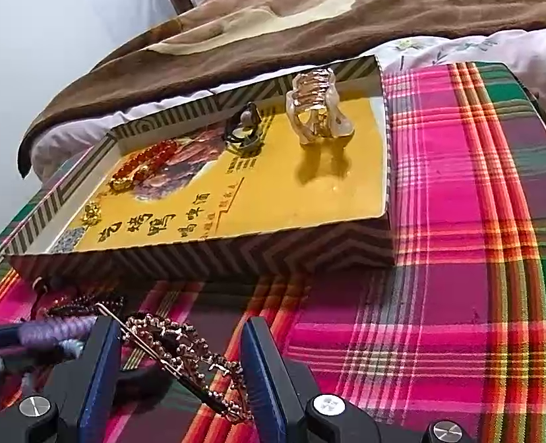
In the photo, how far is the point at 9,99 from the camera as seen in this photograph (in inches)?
52.94

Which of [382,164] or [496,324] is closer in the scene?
[496,324]

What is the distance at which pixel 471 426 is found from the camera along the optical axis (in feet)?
0.43

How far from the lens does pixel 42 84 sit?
1.50m

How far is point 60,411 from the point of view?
0.225 ft

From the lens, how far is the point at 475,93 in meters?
0.31

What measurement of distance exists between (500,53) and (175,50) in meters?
0.74

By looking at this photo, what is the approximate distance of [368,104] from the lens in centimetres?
34.9

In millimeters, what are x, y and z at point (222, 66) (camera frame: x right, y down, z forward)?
(-89, -304, 753)

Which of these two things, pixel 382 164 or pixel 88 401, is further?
pixel 382 164

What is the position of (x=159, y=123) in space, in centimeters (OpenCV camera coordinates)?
(-12.9, -11.5, 45.0)

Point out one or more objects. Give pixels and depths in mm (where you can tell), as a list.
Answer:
- brown blanket (378, 2): 776 mm
- rose-gold beaded hair clip (187, 358): 120 mm
- purple bracelet (55, 332)
- plaid table (510, 312): 163 mm
- tray (213, 253): 228 mm

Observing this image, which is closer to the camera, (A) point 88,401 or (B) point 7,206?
(A) point 88,401

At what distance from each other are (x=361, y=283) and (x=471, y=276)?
0.06 meters

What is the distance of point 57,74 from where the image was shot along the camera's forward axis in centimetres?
157.3

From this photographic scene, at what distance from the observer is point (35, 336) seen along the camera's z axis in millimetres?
212

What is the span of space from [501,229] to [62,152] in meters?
0.85

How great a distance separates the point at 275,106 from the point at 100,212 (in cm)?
20.6
